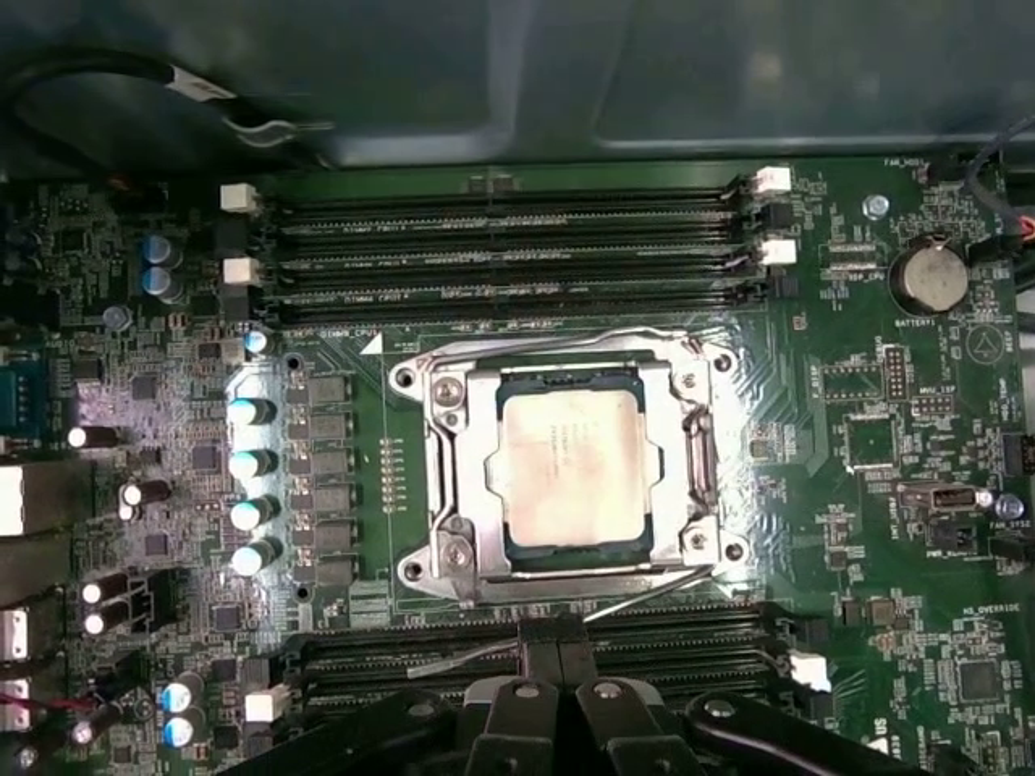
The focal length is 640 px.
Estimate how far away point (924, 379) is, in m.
0.196
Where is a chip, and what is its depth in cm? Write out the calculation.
Location: (979, 678)
Endpoints: (959, 681), (1000, 681)
Span in pixels = 1000 - 959 = 41 px
Actual span: about 1.3 cm
Distance from the camera = focal length * actual span / span in pixels = 640 * 1.3 / 41 = 20.3 cm
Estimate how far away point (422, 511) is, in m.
0.186
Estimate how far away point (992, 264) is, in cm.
19.9
